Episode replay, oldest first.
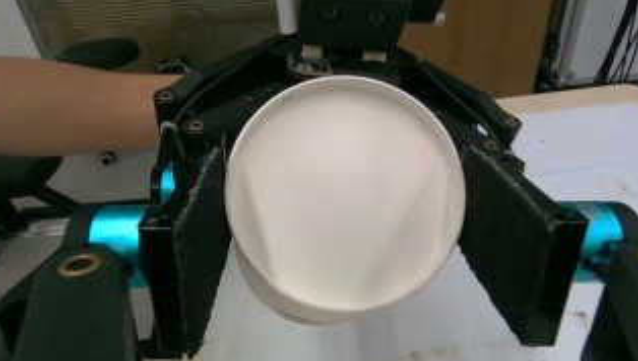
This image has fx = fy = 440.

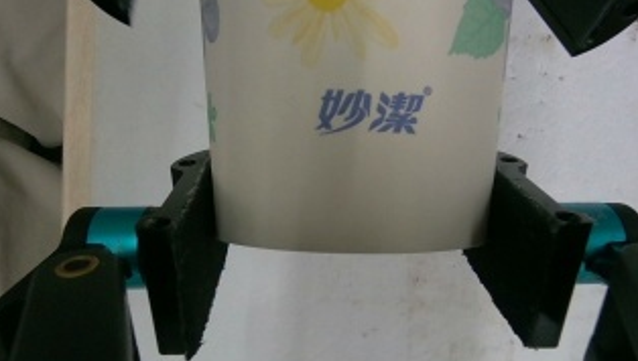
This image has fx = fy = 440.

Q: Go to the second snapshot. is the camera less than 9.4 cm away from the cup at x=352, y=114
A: Yes.
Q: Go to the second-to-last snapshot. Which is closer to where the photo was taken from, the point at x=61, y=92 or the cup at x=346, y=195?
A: The cup at x=346, y=195, by the look of it.
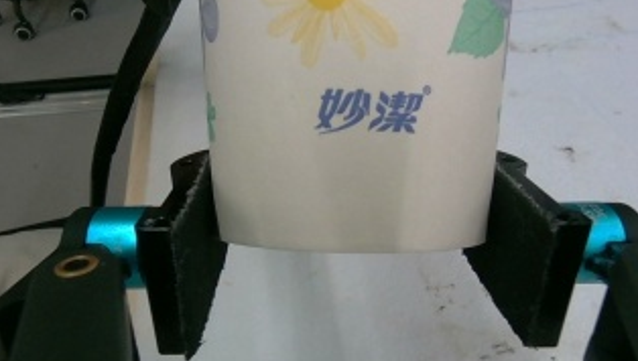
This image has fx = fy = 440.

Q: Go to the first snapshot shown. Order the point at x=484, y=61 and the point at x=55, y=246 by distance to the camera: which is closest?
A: The point at x=55, y=246 is the nearer one.
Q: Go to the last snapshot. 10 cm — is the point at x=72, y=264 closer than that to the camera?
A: Yes.
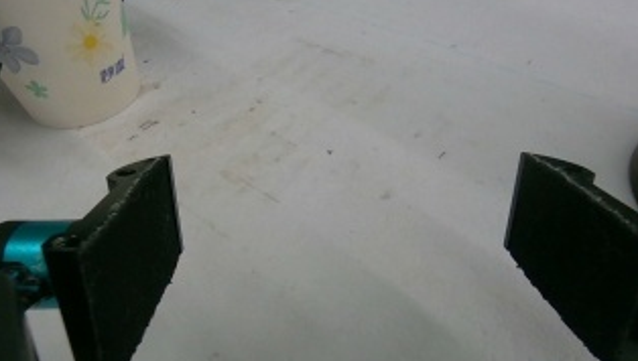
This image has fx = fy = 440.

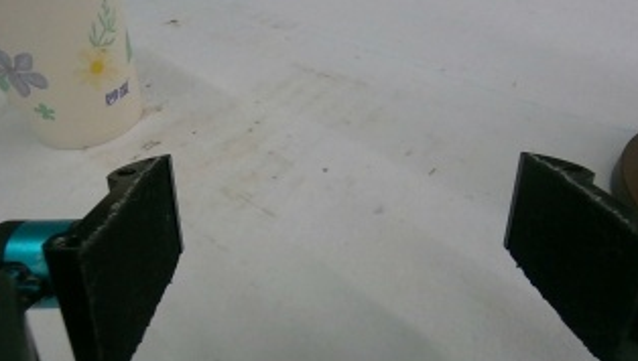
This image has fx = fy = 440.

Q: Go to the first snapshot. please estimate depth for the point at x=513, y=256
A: About 8.2 cm from the camera.
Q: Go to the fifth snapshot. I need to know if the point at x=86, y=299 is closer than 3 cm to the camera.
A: No.
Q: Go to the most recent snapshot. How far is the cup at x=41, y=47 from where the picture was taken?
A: Somewhere near 16.8 cm.
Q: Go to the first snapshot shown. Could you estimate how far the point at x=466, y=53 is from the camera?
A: It's roughly 186.2 cm from the lens.
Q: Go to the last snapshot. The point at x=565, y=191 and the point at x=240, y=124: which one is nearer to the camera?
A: The point at x=565, y=191 is nearer.
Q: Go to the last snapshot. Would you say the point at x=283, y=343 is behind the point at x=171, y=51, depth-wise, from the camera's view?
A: No.
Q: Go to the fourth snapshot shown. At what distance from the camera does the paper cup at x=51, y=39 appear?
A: Roughly 16.6 cm.
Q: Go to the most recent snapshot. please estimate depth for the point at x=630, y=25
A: It's about 28.3 cm away.
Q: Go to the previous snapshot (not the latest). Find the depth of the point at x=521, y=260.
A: About 10.2 cm from the camera.
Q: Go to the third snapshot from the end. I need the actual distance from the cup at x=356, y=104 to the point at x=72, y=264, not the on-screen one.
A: 4.8 cm or so.
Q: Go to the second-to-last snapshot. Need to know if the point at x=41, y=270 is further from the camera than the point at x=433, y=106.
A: No.
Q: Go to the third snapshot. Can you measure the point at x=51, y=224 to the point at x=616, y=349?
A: That's roughly 49.5 cm.
